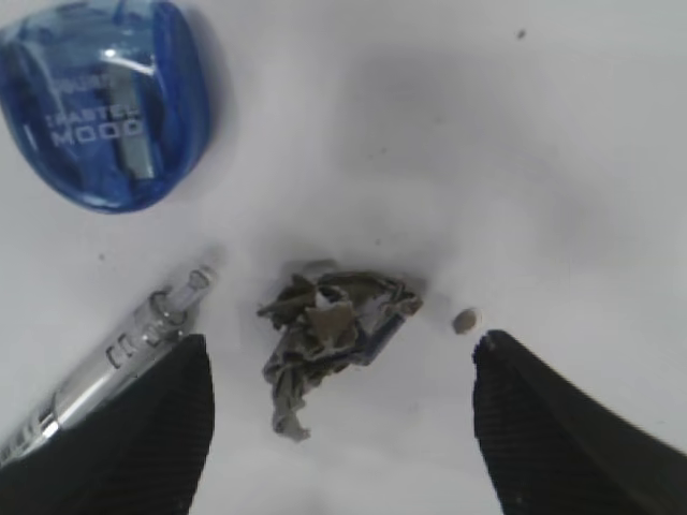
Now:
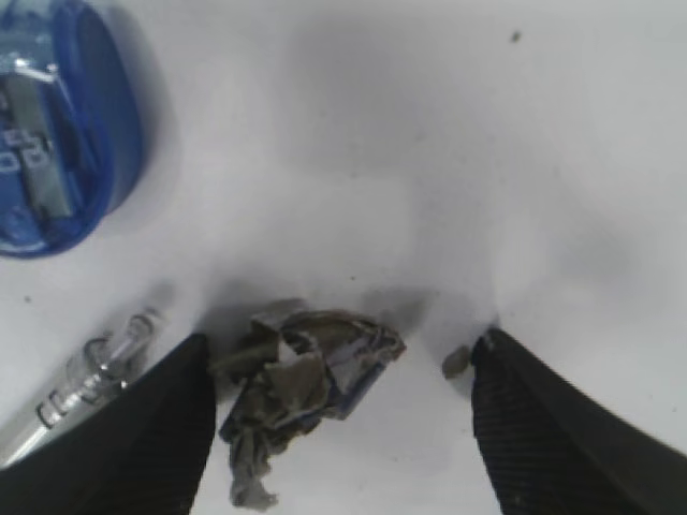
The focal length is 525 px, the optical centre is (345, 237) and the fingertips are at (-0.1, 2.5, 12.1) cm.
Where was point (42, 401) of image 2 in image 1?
[112, 344]
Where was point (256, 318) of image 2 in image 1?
[296, 272]
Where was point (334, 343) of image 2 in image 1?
[361, 298]
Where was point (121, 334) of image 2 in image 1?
[182, 286]
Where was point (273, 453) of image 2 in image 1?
[309, 386]
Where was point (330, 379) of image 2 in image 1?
[357, 328]
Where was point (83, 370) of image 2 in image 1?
[149, 317]
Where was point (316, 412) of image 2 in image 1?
[345, 354]
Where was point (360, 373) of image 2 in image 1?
[384, 320]
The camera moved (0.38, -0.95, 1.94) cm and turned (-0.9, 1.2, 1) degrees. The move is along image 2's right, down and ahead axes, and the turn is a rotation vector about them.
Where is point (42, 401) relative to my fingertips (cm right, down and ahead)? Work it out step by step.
Match in image 1: (112, 344)
Lens distortion: small
Corrected for the turn = (112, 344) rotated by (0.9, -1.2, -1) degrees = (101, 341)
Parallax in y = 341 - 401 = -60 px
Pixels from centre = 341 - 237 = 104 px
Depth = (focal length * move down - pixels from centre * move ahead) / parallax = (525 * (-0.95) - 104 * 1.94) / (-60) = (-498.75 - 201.76) / (-60) = -700.51 / (-60) = 11.7 cm
Right of the camera = (x - centre x) * depth / focal length = (42 - 345) * 11.7 / 525 = -6.8 cm
Down from the camera = (y - centre y) * depth / focal length = (401 - 237) * 11.7 / 525 = 3.7 cm
Offset = (right, down, depth) - fingertips = (-6.8, 3.7, 11.7) - (-0.1, 2.5, 12.1) = (-6.7, 1.2, -0.4) cm
Between the fingers? no
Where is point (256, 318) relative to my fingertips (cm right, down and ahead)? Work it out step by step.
Match in image 1: (296, 272)
Lens distortion: small
Corrected for the turn = (296, 272) rotated by (0.9, -1.2, -1) degrees = (285, 265)
Parallax in y = 265 - 318 = -53 px
Pixels from centre = 265 - 237 = 28 px
Depth = (focal length * move down - pixels from centre * move ahead) / parallax = (525 * (-0.95) - 28 * 1.94) / (-53) = (-498.75 - 54.32) / (-53) = -553.07 / (-53) = 10.4 cm
Right of the camera = (x - centre x) * depth / focal length = (256 - 345) * 10.4 / 525 = -1.8 cm
Down from the camera = (y - centre y) * depth / focal length = (318 - 237) * 10.4 / 525 = 1.6 cm
Offset = (right, down, depth) - fingertips = (-1.8, 1.6, 10.4) - (-0.1, 2.5, 12.1) = (-1.7, -0.9, -1.7) cm
Between the fingers? maybe
